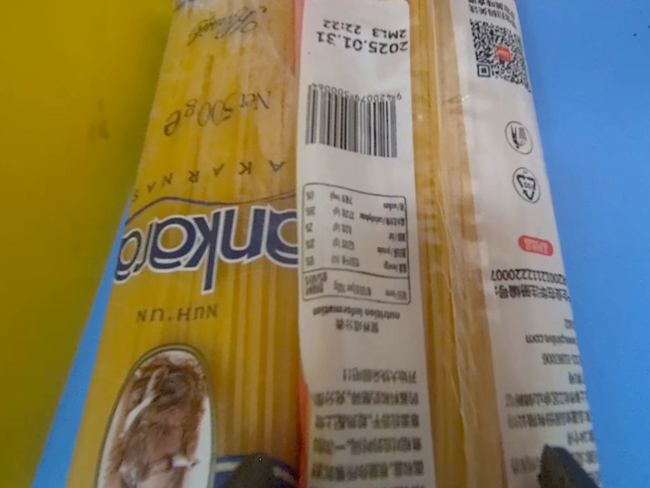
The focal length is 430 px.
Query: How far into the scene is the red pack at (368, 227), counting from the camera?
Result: 11.4 centimeters.
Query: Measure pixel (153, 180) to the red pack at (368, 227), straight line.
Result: 8.6 centimeters.
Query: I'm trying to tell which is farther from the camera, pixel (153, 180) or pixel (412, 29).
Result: Pixel (153, 180).
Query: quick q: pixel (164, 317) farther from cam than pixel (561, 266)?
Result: Yes.
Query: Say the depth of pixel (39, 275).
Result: 16.9 centimeters.
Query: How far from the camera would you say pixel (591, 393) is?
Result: 11.5 centimeters.
